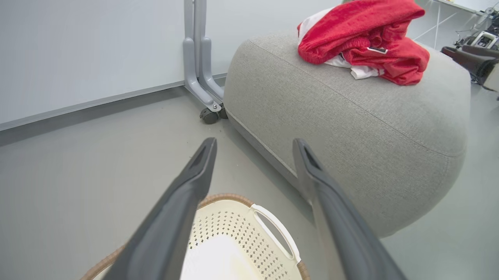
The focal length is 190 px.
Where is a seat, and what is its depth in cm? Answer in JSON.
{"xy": [351, 117], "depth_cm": 33.9}
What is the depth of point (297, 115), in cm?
40.0
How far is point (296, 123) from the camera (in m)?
0.406
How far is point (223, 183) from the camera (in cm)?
53.4
